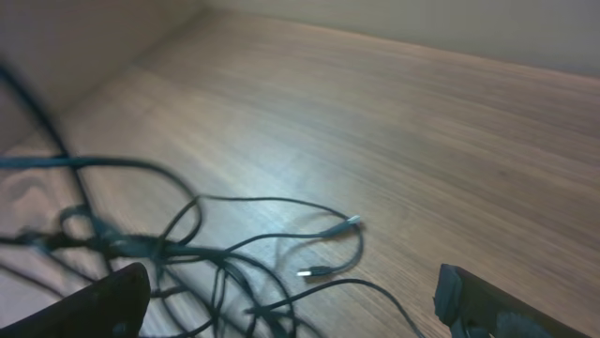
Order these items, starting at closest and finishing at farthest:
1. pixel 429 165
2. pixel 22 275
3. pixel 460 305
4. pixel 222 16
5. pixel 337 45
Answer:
pixel 460 305
pixel 429 165
pixel 22 275
pixel 337 45
pixel 222 16

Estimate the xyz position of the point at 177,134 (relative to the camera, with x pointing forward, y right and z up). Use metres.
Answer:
(0.541, -0.213, 0.059)

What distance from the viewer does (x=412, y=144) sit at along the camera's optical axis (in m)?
0.391

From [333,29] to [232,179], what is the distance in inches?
14.85

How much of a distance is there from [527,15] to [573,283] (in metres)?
0.323

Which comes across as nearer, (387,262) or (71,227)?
(387,262)

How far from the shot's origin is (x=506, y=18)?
0.402 m

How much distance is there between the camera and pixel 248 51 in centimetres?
64.9

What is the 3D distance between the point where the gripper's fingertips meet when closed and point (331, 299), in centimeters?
23.5

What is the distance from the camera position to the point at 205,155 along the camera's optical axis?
487 millimetres

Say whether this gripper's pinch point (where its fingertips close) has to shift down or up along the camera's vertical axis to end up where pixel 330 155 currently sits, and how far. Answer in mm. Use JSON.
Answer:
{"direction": "up", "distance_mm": 52}

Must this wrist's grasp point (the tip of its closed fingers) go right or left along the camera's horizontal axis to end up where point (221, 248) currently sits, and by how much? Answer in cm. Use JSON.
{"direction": "left", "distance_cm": 9.3}

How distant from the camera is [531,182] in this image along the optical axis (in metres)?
0.320

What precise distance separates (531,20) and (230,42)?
1.830 feet

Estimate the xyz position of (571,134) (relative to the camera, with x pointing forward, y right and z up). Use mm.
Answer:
(339, 309, 37)

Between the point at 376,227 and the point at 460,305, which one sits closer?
the point at 460,305

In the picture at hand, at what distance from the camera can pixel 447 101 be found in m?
0.417

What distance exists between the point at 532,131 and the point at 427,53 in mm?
207

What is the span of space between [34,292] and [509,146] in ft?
2.112

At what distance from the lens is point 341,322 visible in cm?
29.0

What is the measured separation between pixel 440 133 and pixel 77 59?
2.578ft

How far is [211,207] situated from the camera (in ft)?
1.375

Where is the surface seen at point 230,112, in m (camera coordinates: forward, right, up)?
(0.538, -0.118, 0.099)

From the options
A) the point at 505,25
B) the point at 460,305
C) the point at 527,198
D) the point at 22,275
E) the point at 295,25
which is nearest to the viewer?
the point at 460,305

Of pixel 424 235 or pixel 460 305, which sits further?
pixel 424 235

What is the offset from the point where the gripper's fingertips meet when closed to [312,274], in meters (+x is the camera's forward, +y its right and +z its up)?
(0.230, 0.017, -0.079)

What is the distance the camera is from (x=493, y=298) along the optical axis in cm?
7.1
